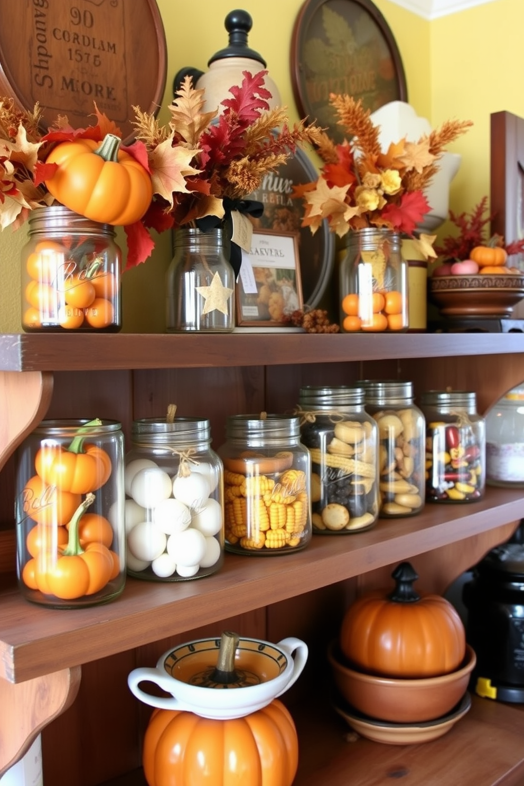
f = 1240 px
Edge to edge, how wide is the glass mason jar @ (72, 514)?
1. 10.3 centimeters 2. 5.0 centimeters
1

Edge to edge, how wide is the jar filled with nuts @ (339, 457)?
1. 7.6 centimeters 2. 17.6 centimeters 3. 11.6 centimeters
1

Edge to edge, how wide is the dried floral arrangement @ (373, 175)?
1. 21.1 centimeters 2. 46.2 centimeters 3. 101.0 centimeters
1

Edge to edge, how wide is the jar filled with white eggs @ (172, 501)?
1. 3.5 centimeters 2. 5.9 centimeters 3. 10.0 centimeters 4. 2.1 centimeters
3

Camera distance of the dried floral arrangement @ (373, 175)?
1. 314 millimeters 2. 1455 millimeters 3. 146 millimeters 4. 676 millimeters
2

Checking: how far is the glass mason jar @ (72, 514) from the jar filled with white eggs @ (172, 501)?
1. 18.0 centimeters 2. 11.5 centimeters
2

